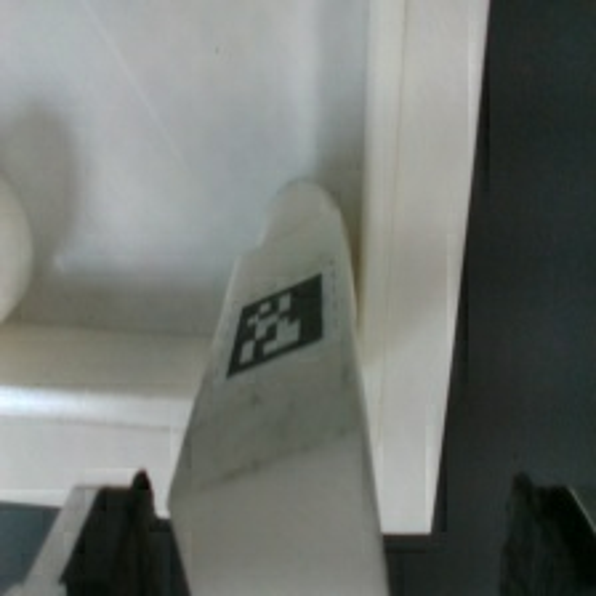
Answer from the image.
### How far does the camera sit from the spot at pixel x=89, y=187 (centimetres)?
The depth is 15.4 centimetres.

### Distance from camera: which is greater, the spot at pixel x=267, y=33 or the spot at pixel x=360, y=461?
Looks like the spot at pixel x=267, y=33.

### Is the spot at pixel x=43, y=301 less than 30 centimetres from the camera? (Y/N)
Y

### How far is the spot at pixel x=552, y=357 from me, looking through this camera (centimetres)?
Around 16.5 centimetres.

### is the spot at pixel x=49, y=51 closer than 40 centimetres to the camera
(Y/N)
Y

